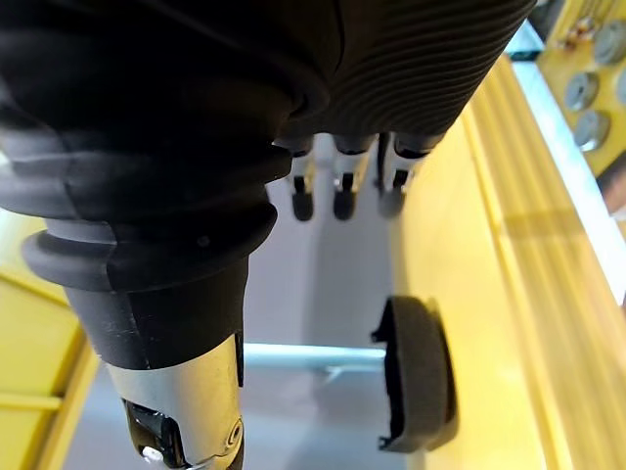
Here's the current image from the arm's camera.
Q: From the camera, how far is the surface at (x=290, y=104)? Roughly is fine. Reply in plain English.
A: 0.06 m from the camera.
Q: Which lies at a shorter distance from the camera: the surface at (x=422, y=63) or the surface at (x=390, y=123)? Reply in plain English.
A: The surface at (x=422, y=63) is closer to the camera.
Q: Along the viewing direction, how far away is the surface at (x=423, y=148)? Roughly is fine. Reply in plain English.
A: Approximately 0.11 m.
